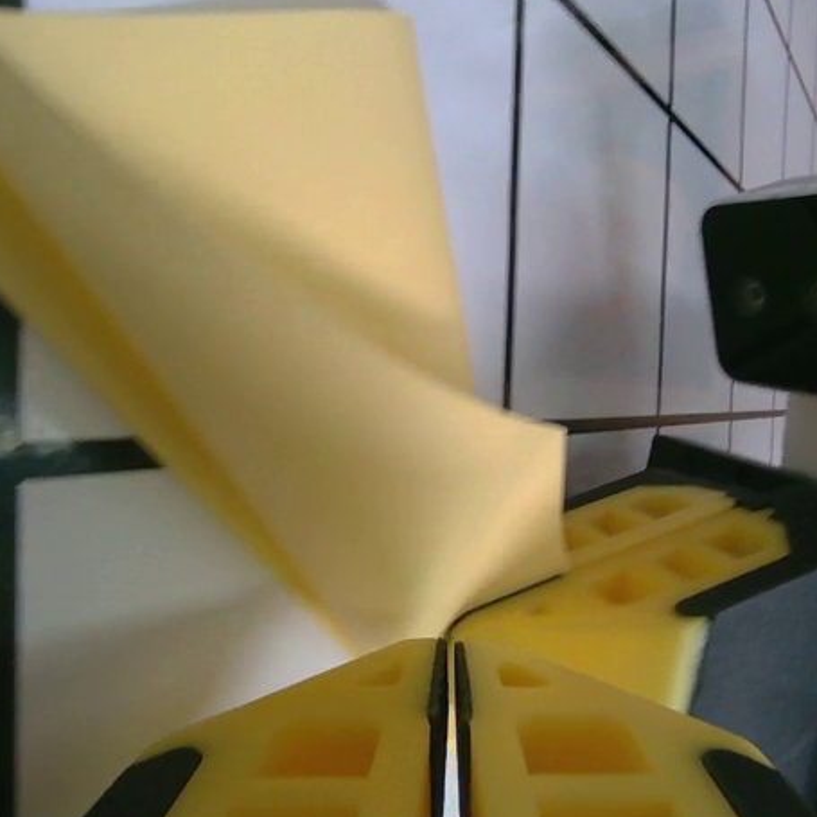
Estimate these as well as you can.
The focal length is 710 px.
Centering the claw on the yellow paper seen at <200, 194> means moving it 3.1 cm left and 5.8 cm up.
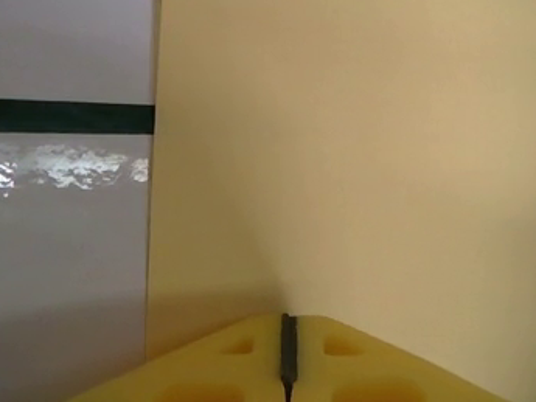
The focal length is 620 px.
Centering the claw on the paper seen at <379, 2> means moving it 1.6 cm right and 4.4 cm up.
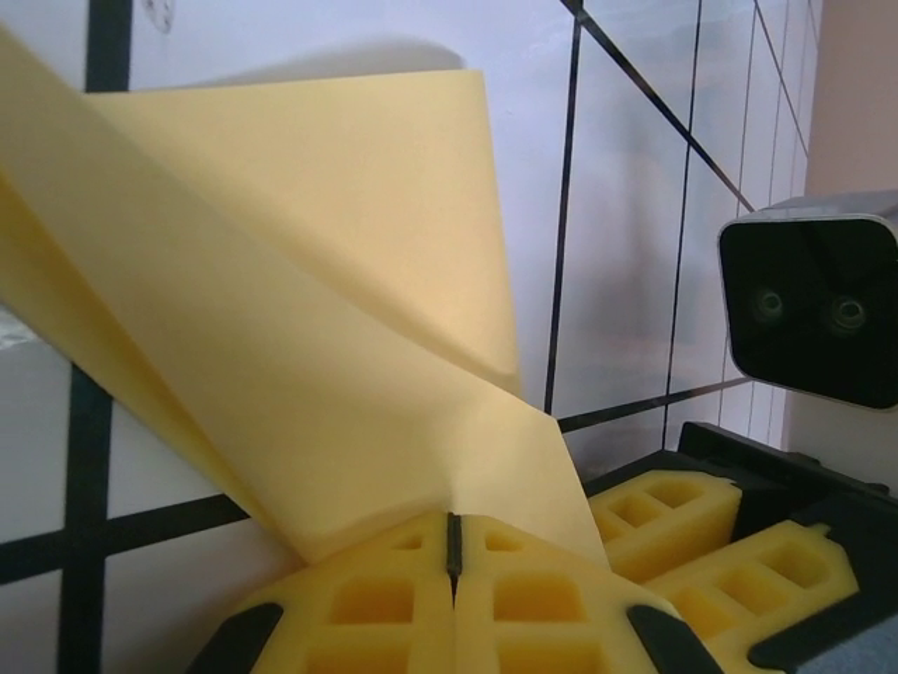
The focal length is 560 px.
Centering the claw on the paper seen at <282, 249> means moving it 2.2 cm left and 5.1 cm up.
